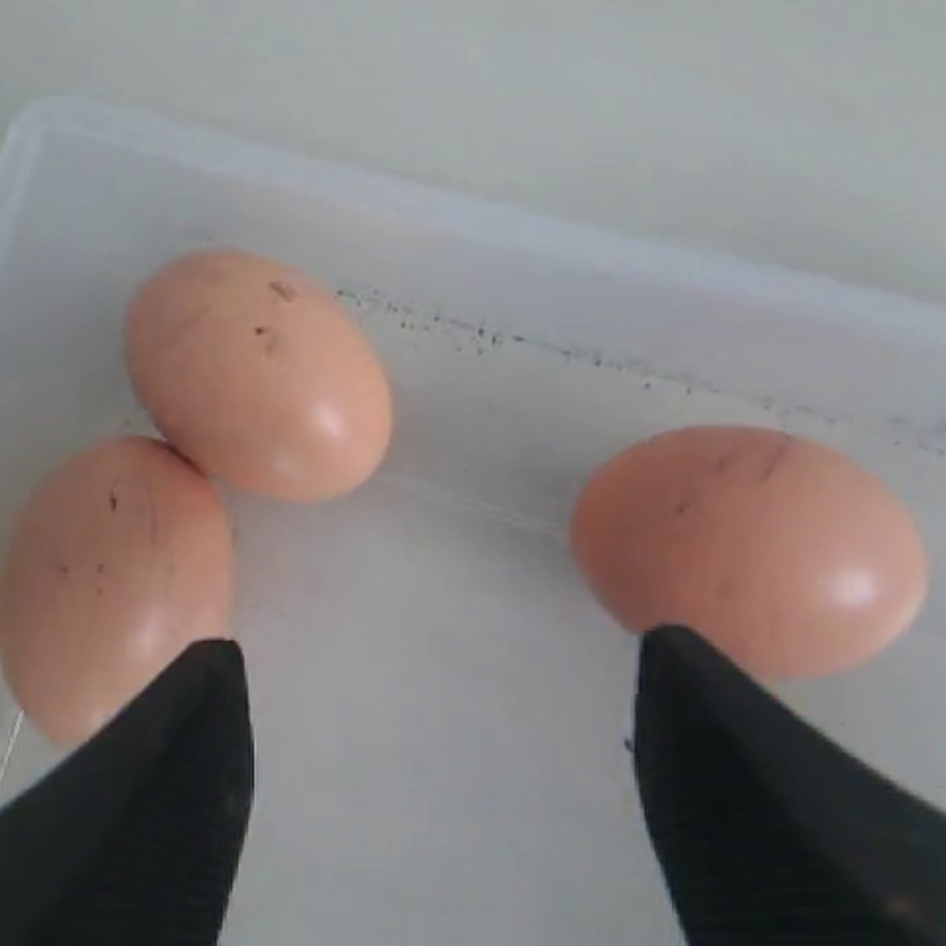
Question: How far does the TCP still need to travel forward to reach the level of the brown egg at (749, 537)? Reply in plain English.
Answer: It's 1.5 inches.

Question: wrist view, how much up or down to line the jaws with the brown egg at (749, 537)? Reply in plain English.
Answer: The brown egg at (749, 537) is 0.2 inches up.

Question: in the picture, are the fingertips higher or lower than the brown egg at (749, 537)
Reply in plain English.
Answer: The fingertips are lower in the picture.

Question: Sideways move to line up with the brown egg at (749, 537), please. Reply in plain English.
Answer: 2.0 inches to the right, approximately.

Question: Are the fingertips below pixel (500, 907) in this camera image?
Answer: No.

